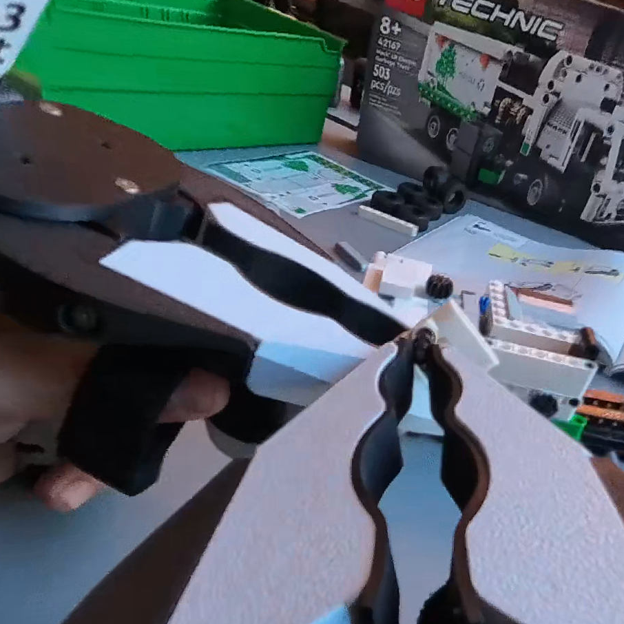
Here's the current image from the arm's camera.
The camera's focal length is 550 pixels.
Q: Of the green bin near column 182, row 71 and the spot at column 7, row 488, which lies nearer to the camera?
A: The spot at column 7, row 488 is nearer.
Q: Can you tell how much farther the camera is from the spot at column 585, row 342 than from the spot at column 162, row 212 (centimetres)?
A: About 5.4 centimeters.
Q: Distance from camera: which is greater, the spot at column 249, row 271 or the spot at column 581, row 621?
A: Farther: the spot at column 249, row 271
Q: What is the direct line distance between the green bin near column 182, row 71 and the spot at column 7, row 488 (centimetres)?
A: 40.0 centimeters or so.
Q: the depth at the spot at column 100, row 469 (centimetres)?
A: Maybe 15.7 centimeters.
